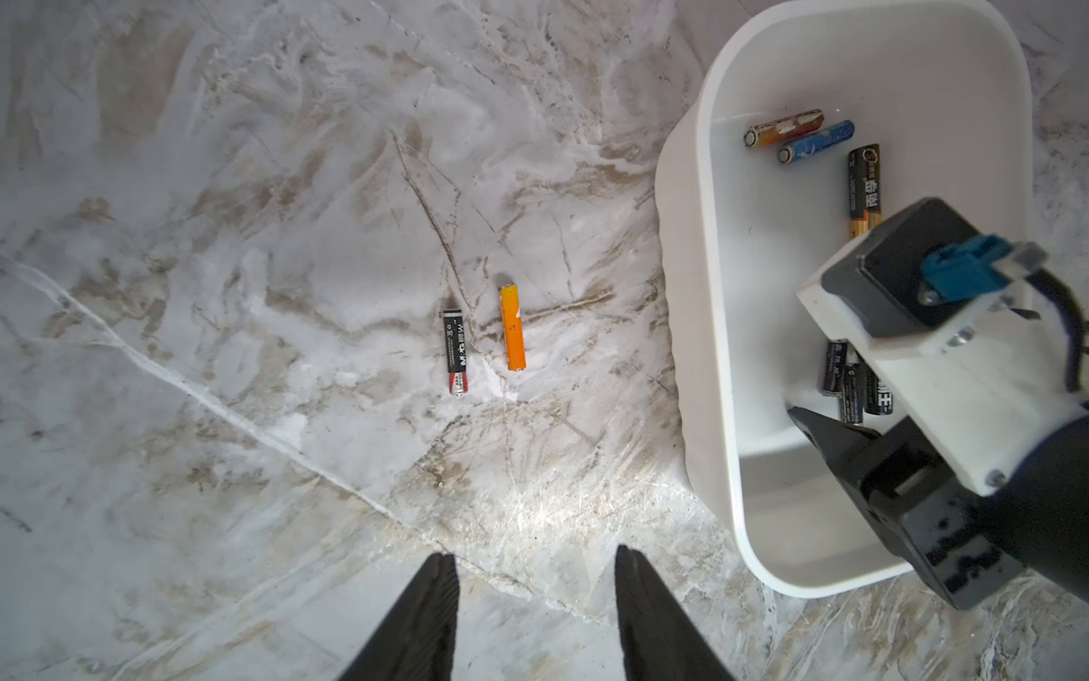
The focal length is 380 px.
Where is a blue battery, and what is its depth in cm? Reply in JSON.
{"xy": [837, 133], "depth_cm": 21.8}
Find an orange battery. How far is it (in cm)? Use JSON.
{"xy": [508, 294], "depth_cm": 20.1}
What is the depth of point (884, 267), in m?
0.13
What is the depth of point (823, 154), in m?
0.23
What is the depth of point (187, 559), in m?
0.20
